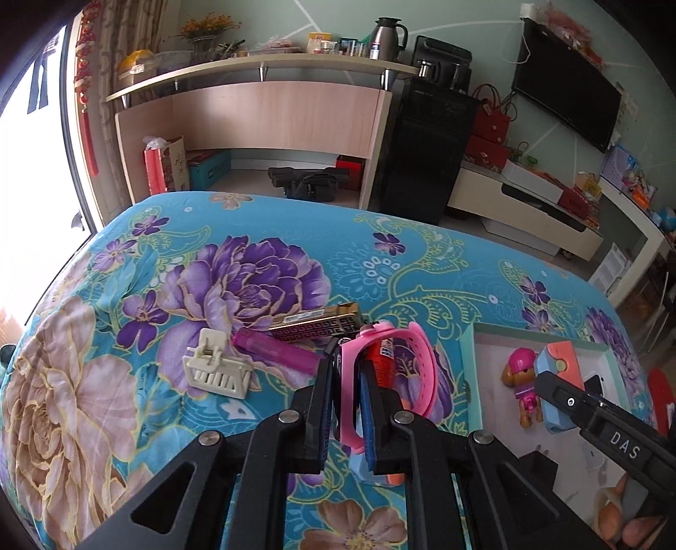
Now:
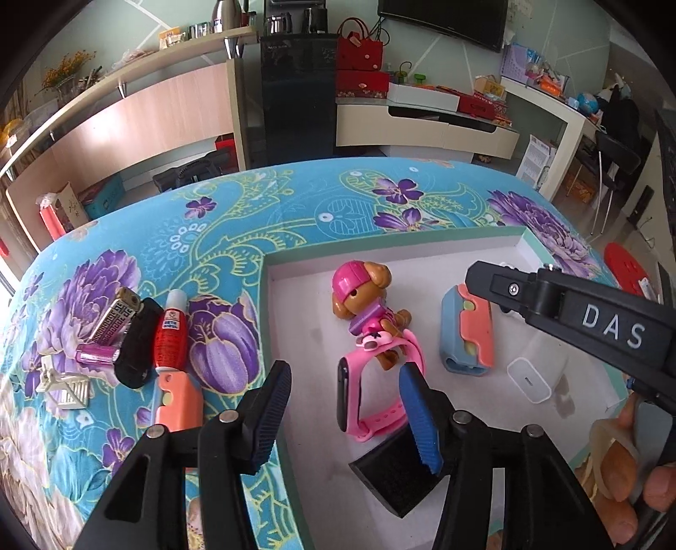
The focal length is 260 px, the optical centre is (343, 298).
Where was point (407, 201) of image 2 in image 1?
[540, 303]
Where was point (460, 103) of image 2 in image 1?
[562, 197]
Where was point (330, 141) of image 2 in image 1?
[444, 199]
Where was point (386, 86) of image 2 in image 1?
[503, 161]
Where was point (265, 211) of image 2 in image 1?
[449, 275]
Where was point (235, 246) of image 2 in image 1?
[429, 297]
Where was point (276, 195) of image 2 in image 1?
[456, 263]
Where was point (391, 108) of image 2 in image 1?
[504, 186]
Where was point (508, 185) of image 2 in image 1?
[598, 303]
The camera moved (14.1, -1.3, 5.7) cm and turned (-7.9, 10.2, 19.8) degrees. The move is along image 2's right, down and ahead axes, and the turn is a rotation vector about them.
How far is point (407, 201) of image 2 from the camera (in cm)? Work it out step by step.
Same point in image 1: (540, 303)
Lens distortion: too large to triangulate
Estimated depth: about 29.3 cm
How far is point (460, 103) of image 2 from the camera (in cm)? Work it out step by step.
Same point in image 1: (562, 197)
Lens distortion: too large to triangulate
Estimated depth: about 110.1 cm
